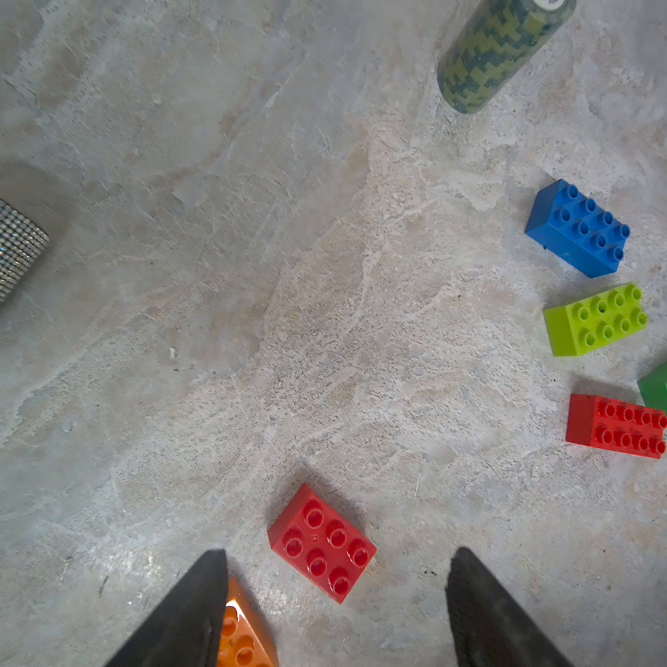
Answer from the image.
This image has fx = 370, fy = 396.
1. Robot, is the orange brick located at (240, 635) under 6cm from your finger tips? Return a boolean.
false
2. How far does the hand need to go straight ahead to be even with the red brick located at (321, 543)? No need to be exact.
around 6cm
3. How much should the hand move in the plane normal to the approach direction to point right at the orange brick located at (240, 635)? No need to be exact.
left 5cm / down 10cm
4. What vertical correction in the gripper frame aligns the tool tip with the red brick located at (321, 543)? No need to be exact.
down 8cm
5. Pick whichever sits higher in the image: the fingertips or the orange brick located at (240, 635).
the fingertips
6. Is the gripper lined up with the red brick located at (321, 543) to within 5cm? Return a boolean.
false
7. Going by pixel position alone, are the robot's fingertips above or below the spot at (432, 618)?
above
